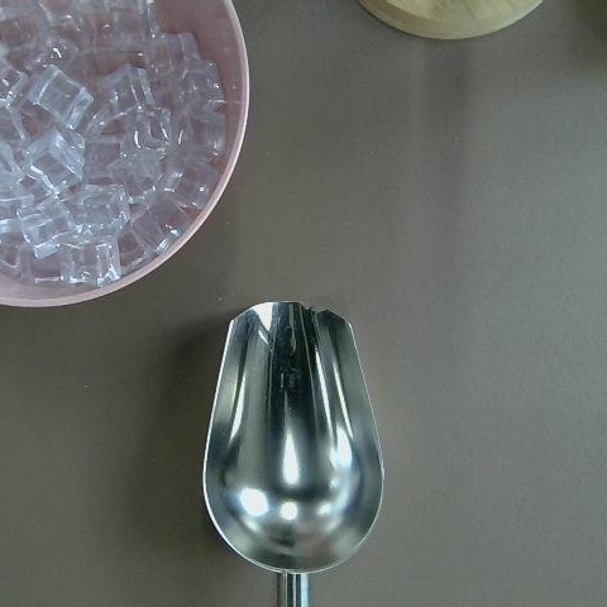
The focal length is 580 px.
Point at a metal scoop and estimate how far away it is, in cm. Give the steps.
Position in the image: (294, 474)
Opposite edges: (205, 454), (380, 454)
Size in pixels = 380 − 205 = 175 px
Physical size ≈ 9.6 cm
Distance = focal length × physical size / size in pixels = 580 × 9.6 / 175 = 31.8 cm
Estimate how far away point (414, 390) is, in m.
0.353
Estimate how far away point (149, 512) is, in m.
0.362
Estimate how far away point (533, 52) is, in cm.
35.2
